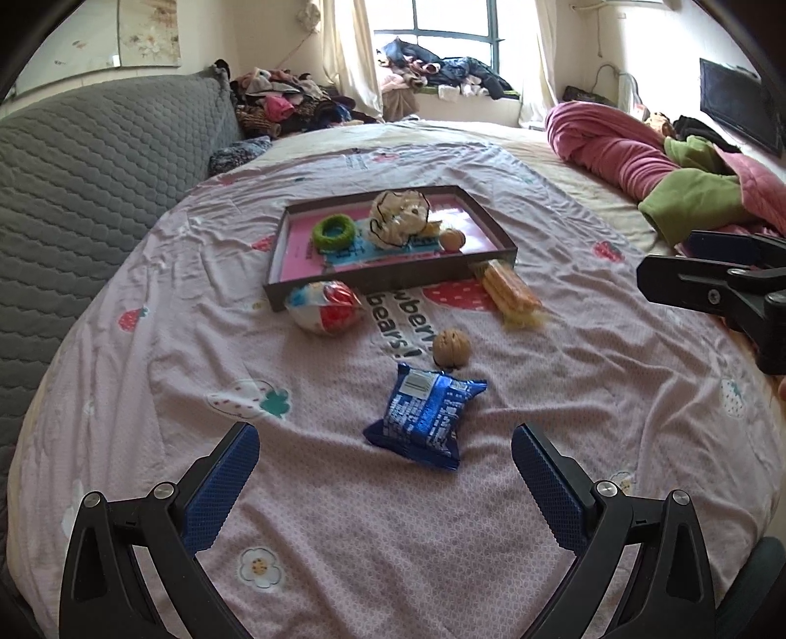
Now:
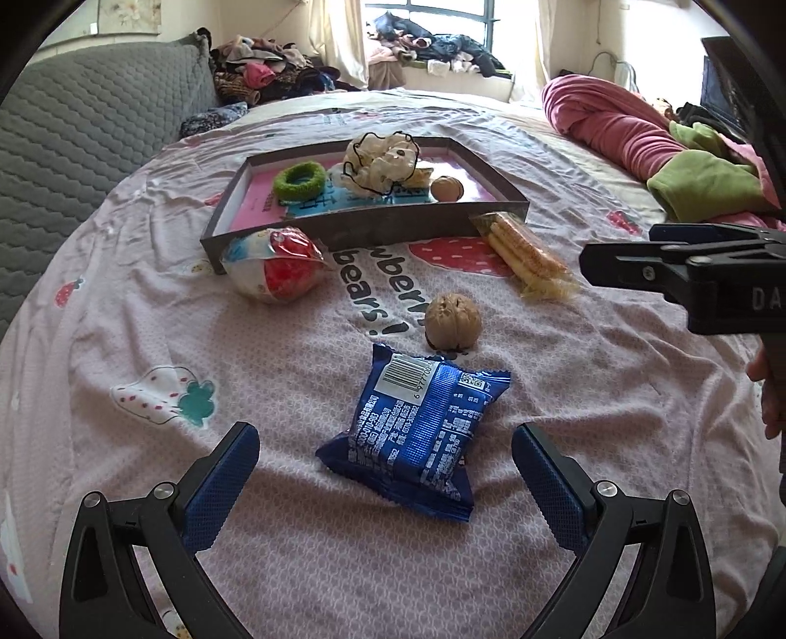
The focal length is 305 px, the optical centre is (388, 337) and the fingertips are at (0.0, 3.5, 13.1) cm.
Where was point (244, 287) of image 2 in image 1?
[303, 324]
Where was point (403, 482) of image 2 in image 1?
[416, 446]
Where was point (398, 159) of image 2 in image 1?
[412, 217]
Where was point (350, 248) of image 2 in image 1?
[379, 292]
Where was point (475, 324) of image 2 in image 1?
[465, 349]
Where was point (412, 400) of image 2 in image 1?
[421, 397]
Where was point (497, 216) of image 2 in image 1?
[488, 264]
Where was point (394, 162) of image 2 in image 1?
[410, 220]
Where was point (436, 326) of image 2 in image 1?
[439, 351]
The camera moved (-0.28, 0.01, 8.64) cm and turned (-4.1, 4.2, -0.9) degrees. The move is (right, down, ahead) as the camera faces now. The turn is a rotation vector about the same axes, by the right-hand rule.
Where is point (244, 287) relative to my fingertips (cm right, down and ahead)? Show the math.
In image 1: (303, 324)
Lens distortion: too large to triangulate
Estimated depth ~ 18.7 cm
Right of the camera ~ -9.7 cm
Down from the camera ~ -3.3 cm
Offset = (right, down, depth) - fingertips = (-9.7, -3.3, 18.7) - (0.0, 3.5, 13.1) = (-9.7, -6.8, 5.6) cm
Would closing now pinch that exact spot? no
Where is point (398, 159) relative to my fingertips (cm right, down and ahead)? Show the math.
In image 1: (412, 217)
Lens distortion: too large to triangulate
Estimated depth ~ 26.2 cm
Right of the camera ~ 1.0 cm
Down from the camera ~ -17.5 cm
Offset = (right, down, depth) - fingertips = (1.0, -17.5, 26.2) - (0.0, 3.5, 13.1) = (1.0, -21.0, 13.1) cm
Would closing now pinch that exact spot? no
